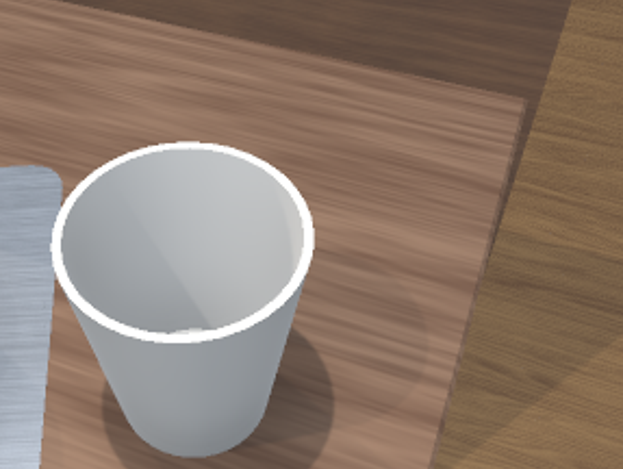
(1) Which of point (476, 159) and point (313, 313) is at the front, depth-wise?
a. point (313, 313)
b. point (476, 159)
Solution: a
(2) Give me the range from the camera to point (424, 372).
a. 37cm
b. 67cm
Solution: a
(3) In this photo, does the cup at (185, 274) lie less than 15cm from the point the shot was taken from?
a. No
b. Yes
Solution: a
(4) what is distance of point (129, 22) to the camera
a. 17cm
b. 50cm
c. 30cm
Solution: b
